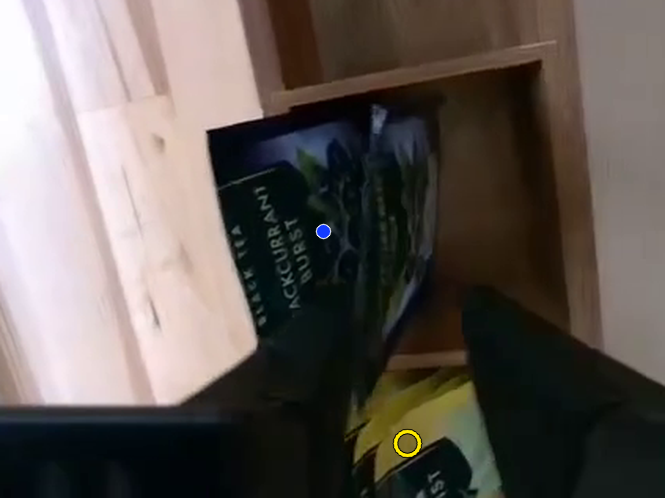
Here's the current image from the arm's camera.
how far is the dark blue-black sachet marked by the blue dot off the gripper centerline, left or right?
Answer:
Around 22 mm left.
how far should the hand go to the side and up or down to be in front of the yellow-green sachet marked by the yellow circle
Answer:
1 mm left and 41 mm down, roughly.
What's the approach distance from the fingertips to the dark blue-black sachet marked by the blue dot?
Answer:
Around 12 mm forward.
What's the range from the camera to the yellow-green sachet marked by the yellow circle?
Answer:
It's roughly 128 mm from the lens.
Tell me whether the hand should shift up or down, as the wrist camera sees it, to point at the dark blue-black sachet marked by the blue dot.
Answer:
It has to go up to point at the dark blue-black sachet marked by the blue dot.
